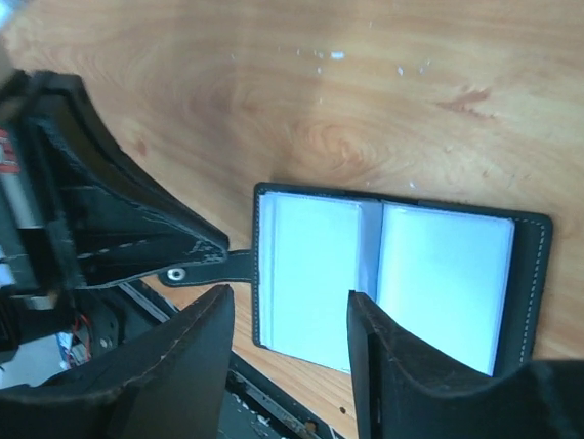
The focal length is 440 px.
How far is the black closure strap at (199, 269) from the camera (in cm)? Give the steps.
Physical size ≈ 5.1 cm
Edge pixels: (165, 271), (252, 266)
Size in the image = √((252 − 165)² + (271 − 266)²) = 87 px
Depth = focal length × physical size ÷ size in the image = 440 × 5.1 ÷ 87 = 25.8 cm
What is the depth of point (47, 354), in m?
0.530
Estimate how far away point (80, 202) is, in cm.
20.8
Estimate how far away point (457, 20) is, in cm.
18.8
